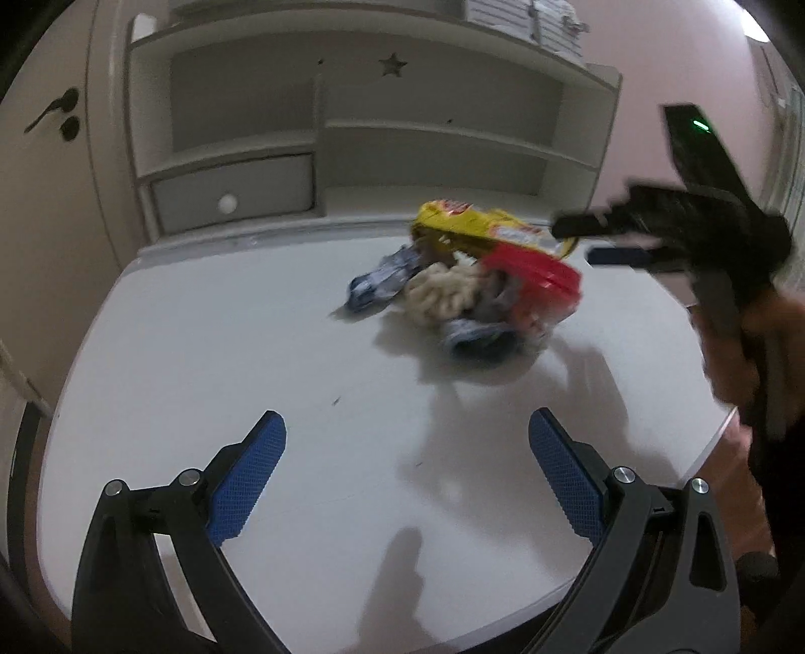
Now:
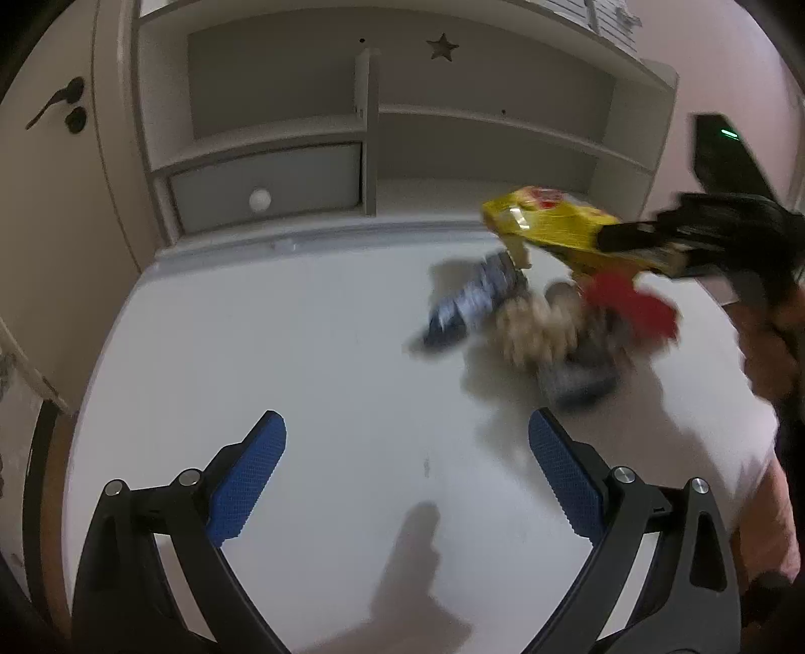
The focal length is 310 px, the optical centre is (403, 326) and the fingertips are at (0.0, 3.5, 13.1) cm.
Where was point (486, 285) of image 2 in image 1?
[399, 261]
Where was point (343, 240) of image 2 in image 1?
[297, 237]
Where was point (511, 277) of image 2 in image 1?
[423, 256]
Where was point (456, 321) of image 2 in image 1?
[370, 288]
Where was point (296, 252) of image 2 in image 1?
[256, 247]
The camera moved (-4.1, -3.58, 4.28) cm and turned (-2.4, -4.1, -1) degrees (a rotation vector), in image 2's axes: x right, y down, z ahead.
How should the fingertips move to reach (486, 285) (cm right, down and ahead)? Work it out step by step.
Same point in image 1: (399, 261)
Lens distortion: small
With the camera's turn undone = (399, 261) rotated by (2.4, 4.1, 1) degrees = (423, 247)
Shift in x = 423 − 486 = -63 px
Pixels from centre = 423 − 403 = 20 px
Depth = (focal length × move right − pixels from centre × move ahead) ÷ shift = (310 × (-4.1) − 20 × 4.28) ÷ (-63) = (-1271 − 85.6) ÷ (-63) = -1356.6 ÷ (-63) = 21.5 cm
Right of the camera ≈ 6.0 cm
Down from the camera ≈ -3.0 cm
From the fingertips = (right, down, depth) − fingertips = (6.0, -3.0, 21.5) − (0.0, 3.5, 13.1) = (6.0, -6.5, 8.4) cm
If I closed now, would that point be between the fingertips? no
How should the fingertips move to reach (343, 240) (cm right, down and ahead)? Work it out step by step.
Same point in image 1: (297, 237)
Lens distortion: too large to triangulate
Estimated depth ≈ 30.6 cm
Right of the camera ≈ -6.1 cm
Down from the camera ≈ -8.8 cm
From the fingertips = (right, down, depth) − fingertips = (-6.1, -8.8, 30.6) − (0.0, 3.5, 13.1) = (-6.1, -12.3, 17.5) cm
If I closed now, would that point be between the fingertips? no
